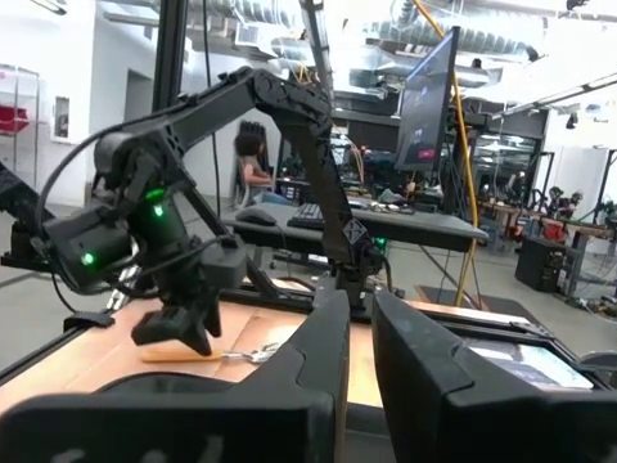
The depth of the point at (377, 95) is 4.77 metres.
Between the point at (611, 161) and the point at (149, 180), the greater distance from the camera belongs to the point at (611, 161).
The z-distance from the camera to the point at (67, 131) is 4.83 metres.
